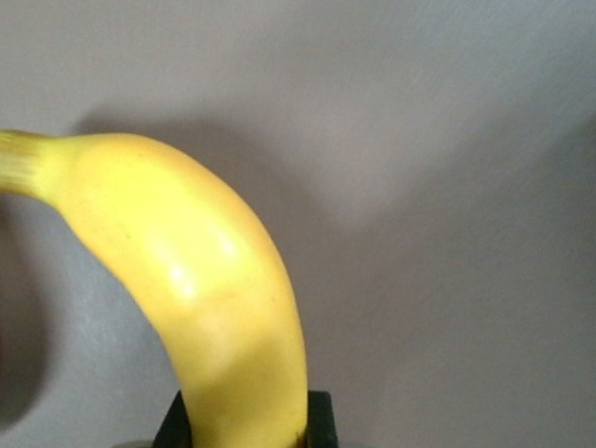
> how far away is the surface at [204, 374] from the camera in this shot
13.0 cm.
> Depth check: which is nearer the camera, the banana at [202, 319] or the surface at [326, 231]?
The banana at [202, 319].
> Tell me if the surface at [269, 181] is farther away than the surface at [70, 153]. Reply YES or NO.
YES.
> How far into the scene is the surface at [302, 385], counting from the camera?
14.1 cm.
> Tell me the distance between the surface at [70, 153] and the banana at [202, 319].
5.7 cm.
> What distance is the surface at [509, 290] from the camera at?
18.4 cm.
